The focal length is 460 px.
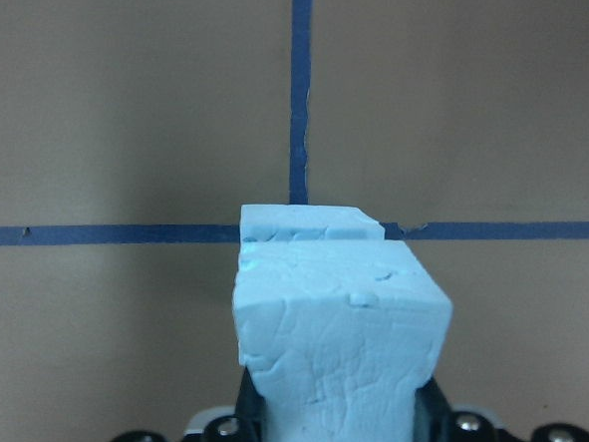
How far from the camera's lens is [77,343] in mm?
251

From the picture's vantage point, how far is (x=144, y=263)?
245 mm

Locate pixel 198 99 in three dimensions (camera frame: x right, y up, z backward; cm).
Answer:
(-4.8, 6.1, -23.1)

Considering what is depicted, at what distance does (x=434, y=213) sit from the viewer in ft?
0.82

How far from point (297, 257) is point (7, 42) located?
0.18 meters

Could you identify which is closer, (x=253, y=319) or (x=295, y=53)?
(x=253, y=319)

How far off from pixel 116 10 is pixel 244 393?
7.38 inches

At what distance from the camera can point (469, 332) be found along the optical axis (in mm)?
266

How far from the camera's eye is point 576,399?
11.01 inches

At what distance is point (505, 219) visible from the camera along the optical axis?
254mm

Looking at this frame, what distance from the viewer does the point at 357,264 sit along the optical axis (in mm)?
156

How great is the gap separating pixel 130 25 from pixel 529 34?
201 millimetres

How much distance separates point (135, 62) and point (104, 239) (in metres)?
0.09

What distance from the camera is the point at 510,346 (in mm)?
269

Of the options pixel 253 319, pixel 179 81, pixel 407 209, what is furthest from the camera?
pixel 407 209

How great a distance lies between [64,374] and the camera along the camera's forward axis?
0.25 m

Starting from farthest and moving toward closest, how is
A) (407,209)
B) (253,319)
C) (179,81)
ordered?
(407,209)
(179,81)
(253,319)

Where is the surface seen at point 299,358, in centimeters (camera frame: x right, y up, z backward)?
(0.1, -4.0, -13.5)

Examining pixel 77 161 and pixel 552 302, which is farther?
pixel 552 302

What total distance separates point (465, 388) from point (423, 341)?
16.4cm

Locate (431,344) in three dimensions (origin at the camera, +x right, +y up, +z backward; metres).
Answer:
(0.040, -0.036, -0.136)

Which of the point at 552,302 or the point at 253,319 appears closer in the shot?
the point at 253,319

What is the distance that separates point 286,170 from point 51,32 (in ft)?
0.43
